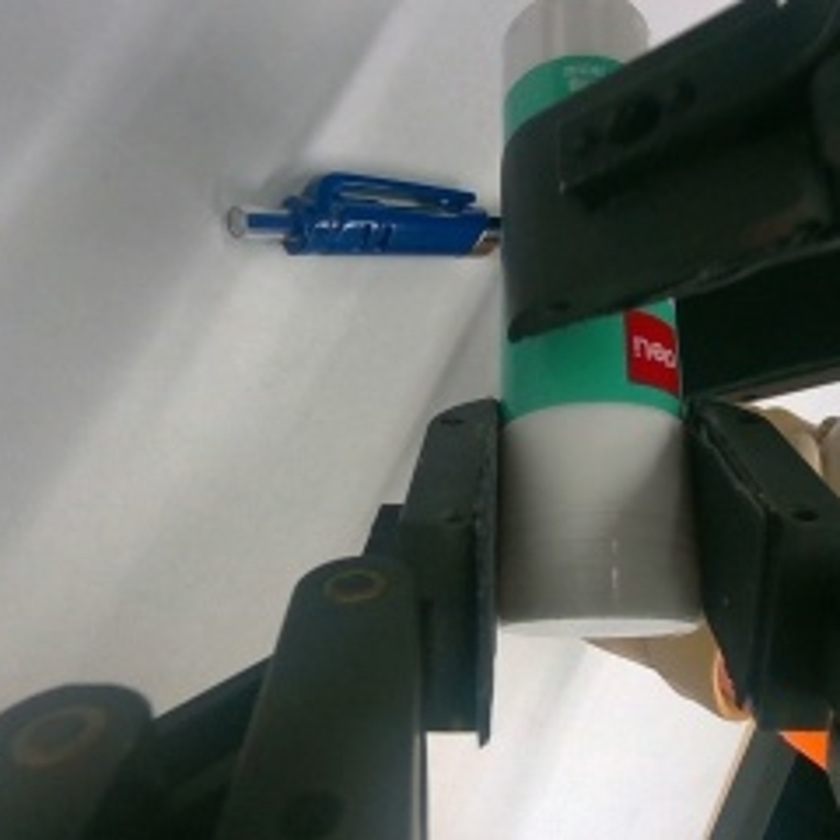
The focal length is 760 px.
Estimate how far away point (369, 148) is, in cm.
15.6
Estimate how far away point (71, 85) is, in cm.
11.4
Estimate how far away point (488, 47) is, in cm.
17.2
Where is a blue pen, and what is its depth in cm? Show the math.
Pixel: (358, 215)
Edge pixels: (364, 176), (364, 253)
Size in the image = 253 - 176 = 77 px
Actual size: about 1.5 cm
Depth = focal length * actual size / size in the image = 760 * 1.5 / 77 = 14.8 cm
